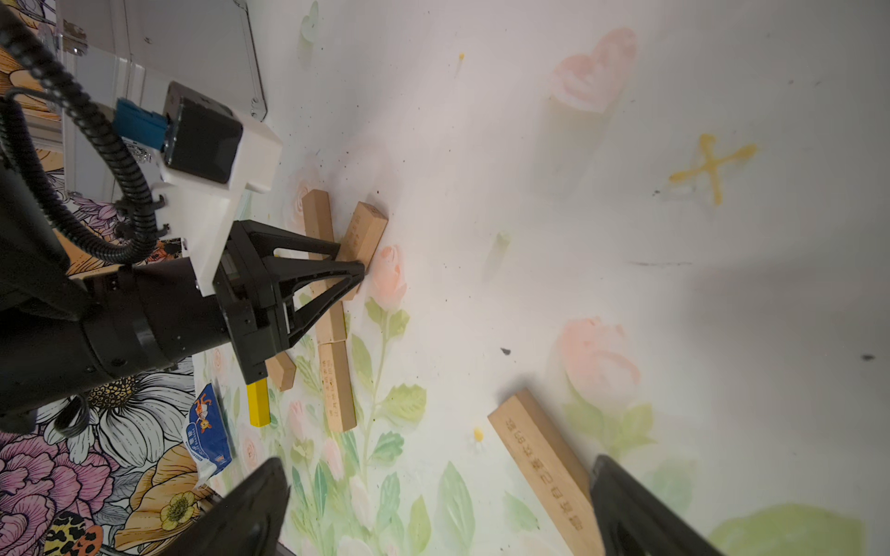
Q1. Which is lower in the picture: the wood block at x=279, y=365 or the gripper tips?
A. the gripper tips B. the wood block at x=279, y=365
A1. A

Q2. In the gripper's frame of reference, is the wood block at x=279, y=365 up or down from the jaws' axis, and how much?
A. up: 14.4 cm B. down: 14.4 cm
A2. B

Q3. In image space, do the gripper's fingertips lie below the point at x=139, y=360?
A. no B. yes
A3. B

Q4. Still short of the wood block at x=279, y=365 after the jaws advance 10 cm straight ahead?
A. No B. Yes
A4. B

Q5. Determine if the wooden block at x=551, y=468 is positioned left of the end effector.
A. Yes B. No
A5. B

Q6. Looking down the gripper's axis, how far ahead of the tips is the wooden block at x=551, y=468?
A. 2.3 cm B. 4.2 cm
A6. B

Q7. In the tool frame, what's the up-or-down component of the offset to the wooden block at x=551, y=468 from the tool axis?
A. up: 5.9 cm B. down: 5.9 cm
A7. B

